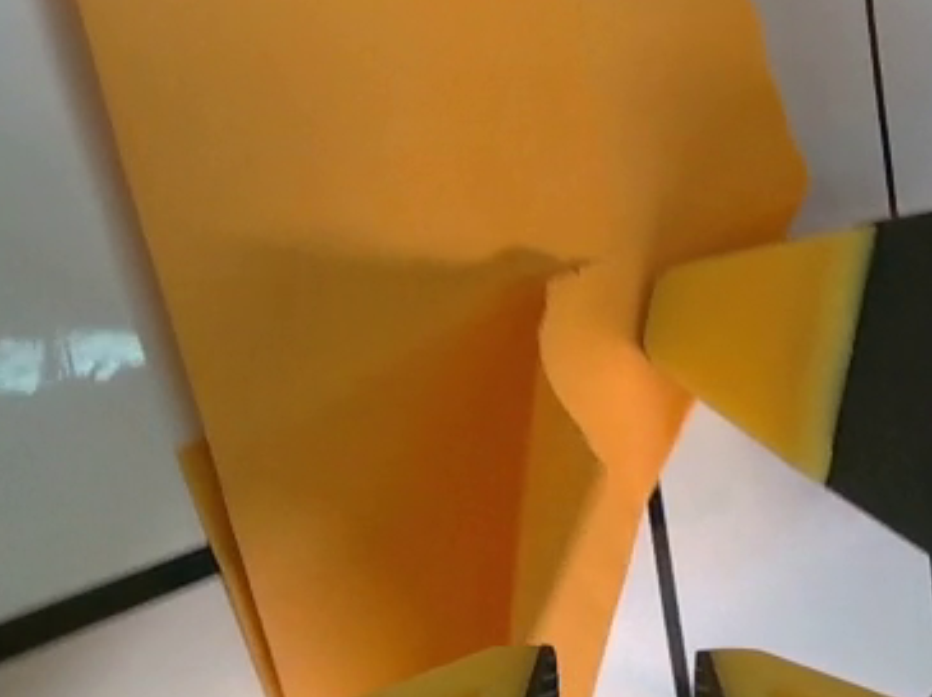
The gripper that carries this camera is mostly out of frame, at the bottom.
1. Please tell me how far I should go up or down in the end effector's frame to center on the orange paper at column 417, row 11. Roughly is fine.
Shift 5 cm up.
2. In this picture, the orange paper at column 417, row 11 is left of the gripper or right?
My answer: left.
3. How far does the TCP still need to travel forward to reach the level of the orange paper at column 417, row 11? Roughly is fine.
About 7 cm, forward only.
